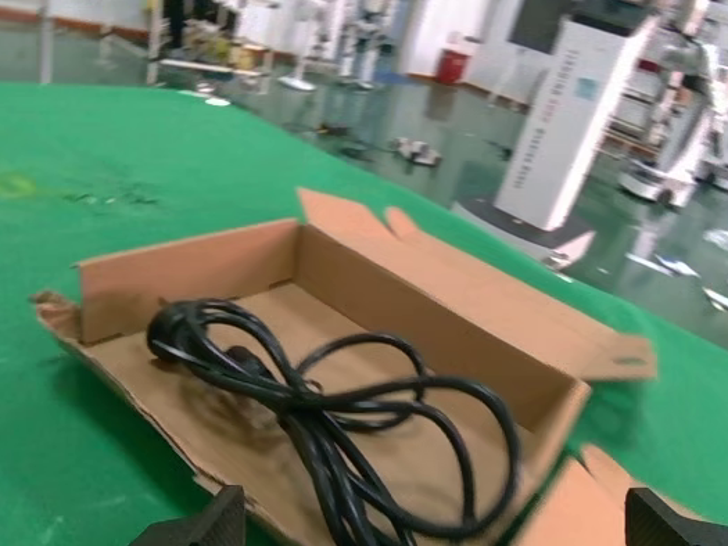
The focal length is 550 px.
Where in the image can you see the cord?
(334, 410)

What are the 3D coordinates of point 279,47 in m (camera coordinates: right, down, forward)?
(-0.852, -2.280, 5.538)

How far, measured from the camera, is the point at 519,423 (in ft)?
1.177

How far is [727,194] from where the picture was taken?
5.840 metres

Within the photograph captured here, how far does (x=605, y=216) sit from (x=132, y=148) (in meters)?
4.014

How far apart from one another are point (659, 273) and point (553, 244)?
1327 mm

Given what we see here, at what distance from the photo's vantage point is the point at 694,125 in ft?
15.416

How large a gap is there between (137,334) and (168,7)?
467.1cm

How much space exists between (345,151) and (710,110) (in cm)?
328.8

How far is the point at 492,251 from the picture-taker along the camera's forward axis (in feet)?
2.061

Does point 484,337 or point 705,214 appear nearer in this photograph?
point 484,337

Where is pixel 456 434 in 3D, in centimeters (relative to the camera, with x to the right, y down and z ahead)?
(4.7, 8.1, 27.1)

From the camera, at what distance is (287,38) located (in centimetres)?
553.4

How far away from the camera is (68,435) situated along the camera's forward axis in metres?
0.270

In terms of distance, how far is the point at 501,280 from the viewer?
56.0cm

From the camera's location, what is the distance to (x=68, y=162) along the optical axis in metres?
0.551

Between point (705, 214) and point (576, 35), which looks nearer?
point (576, 35)

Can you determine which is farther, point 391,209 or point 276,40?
point 276,40
